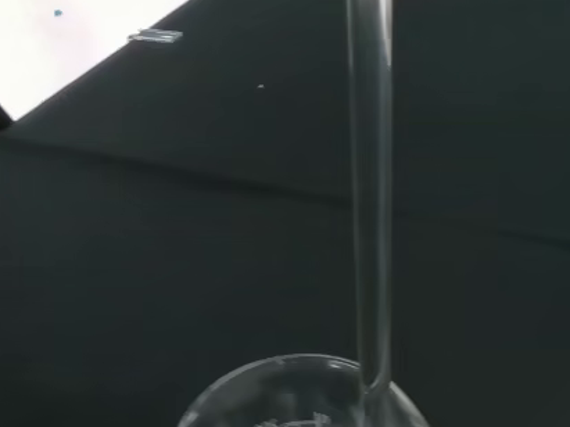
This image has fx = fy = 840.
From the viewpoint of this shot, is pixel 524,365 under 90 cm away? Yes
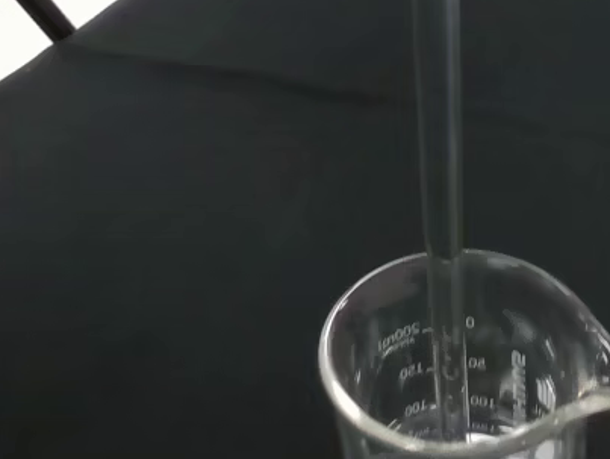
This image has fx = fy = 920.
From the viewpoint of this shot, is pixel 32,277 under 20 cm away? No
